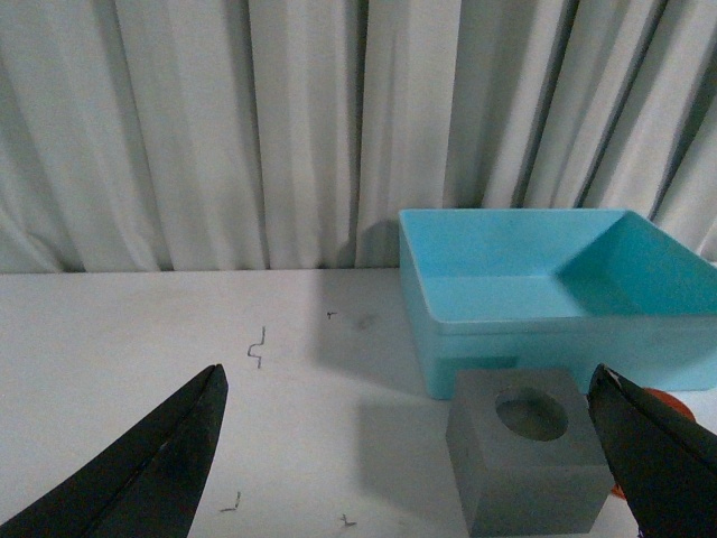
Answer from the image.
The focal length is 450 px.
<question>Given the point at (645,111) and the point at (638,521), return the one closer to the camera.</question>
<answer>The point at (638,521).</answer>
<question>What distance separates the point at (472,104) from the camera? A rough figure will do.</question>
<answer>~53 cm.</answer>
<question>How far off is the point at (645,111) from the point at (472,104)? A rough figure will do.</question>
<answer>~21 cm.</answer>
